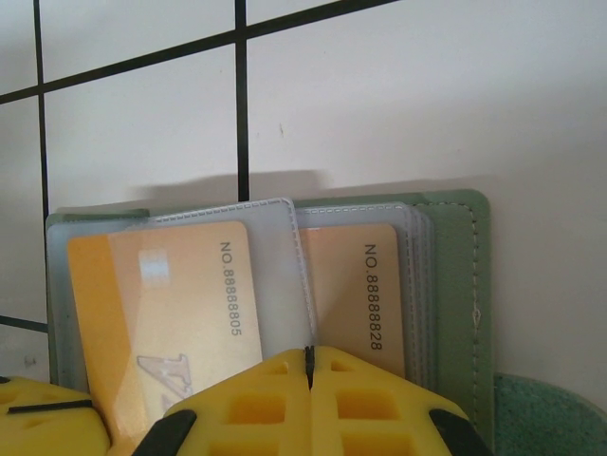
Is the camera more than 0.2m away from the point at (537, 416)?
no

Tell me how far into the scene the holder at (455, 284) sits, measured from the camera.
approximately 0.083m

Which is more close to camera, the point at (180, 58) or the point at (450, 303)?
the point at (450, 303)

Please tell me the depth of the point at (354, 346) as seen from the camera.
approximately 0.090m

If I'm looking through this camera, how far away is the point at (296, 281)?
approximately 0.095m

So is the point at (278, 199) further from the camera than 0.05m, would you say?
yes

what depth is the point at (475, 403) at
approximately 0.082m

